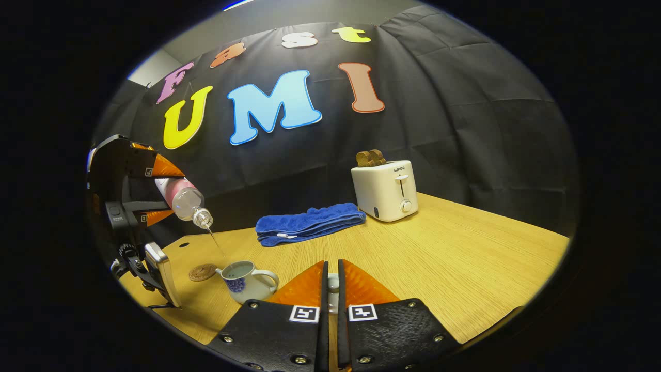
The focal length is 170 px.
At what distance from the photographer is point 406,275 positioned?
0.196 metres

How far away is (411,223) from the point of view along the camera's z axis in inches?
14.71

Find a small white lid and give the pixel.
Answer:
(333, 287)

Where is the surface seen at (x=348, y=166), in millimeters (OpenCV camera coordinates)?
(66, -109, 638)

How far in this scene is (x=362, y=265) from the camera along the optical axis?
257 millimetres

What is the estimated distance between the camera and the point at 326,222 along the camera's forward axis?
45.7 cm

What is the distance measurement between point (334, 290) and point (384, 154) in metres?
0.645

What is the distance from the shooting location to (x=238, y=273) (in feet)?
0.673

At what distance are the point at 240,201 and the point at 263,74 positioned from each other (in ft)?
2.185

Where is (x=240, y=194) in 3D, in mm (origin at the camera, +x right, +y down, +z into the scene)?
(-368, 17, 596)

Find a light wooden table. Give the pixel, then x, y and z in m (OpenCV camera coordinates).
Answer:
(465,258), at (0.210, 0.120, 0.176)

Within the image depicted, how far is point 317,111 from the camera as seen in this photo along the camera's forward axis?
57.8 cm

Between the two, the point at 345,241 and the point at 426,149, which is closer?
the point at 345,241

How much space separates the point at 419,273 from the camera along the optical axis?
19.1cm

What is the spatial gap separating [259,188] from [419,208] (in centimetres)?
57.7

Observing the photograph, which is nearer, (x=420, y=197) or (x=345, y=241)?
(x=345, y=241)

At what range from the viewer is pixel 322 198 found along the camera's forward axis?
644 mm

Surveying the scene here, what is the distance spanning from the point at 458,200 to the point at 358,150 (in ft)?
1.646

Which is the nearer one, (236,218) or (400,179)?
(400,179)
